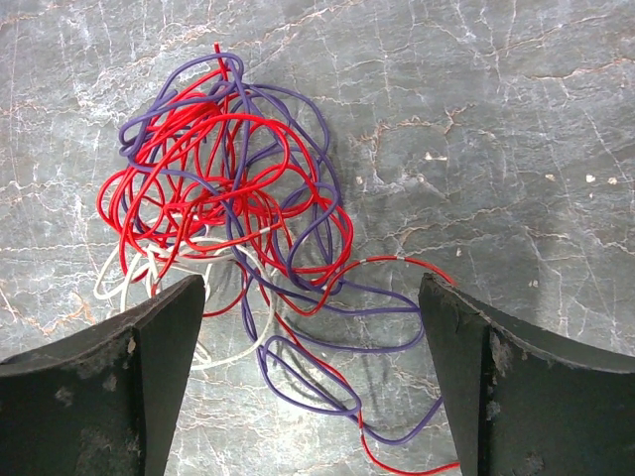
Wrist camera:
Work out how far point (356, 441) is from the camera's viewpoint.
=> About 0.172 m.
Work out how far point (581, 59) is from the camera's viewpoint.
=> About 0.149 m.
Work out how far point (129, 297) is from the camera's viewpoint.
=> About 0.218 m.
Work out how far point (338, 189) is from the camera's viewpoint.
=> About 0.179 m.
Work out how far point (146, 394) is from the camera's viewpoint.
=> About 0.099 m.
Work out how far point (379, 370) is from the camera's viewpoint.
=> About 0.170 m.
